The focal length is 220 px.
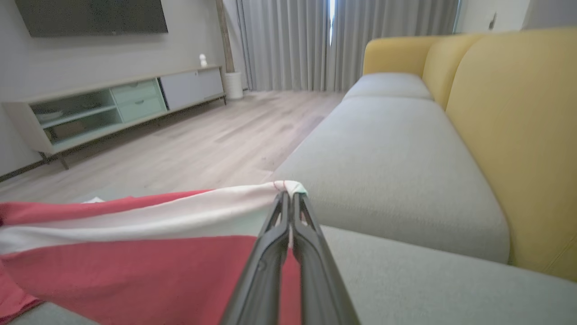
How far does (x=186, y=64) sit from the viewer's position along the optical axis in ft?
8.852

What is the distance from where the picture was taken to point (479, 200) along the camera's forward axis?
0.473m

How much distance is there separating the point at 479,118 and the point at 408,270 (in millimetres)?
721

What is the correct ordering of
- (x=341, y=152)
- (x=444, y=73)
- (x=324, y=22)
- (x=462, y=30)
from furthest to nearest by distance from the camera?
(x=324, y=22) > (x=462, y=30) > (x=444, y=73) > (x=341, y=152)

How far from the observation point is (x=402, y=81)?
1757mm

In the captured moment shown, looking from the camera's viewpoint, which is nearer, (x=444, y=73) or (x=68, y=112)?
(x=444, y=73)

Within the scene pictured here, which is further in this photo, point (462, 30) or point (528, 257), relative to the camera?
point (462, 30)

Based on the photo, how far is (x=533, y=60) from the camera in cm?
50.1

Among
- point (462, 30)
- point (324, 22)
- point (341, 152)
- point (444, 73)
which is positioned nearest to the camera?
point (341, 152)

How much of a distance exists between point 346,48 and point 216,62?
1.843 m

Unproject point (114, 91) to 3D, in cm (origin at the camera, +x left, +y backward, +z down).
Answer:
(141.1, -174.7, -72.0)

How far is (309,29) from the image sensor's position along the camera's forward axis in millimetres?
3113

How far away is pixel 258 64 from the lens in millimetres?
3624

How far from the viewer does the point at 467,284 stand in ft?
0.944

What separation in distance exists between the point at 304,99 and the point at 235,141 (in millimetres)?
1542

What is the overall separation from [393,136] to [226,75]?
2.883 m

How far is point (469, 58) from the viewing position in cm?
98.2

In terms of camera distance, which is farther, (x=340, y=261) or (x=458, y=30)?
(x=458, y=30)

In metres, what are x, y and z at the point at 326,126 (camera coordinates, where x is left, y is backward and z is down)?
(-0.153, -0.914, -0.224)

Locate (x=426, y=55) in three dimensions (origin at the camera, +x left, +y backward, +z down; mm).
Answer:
(-1292, -2037, -1175)

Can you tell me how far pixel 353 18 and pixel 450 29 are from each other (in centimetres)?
116.6

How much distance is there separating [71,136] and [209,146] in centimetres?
104.9

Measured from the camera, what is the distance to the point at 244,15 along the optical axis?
3.322 metres
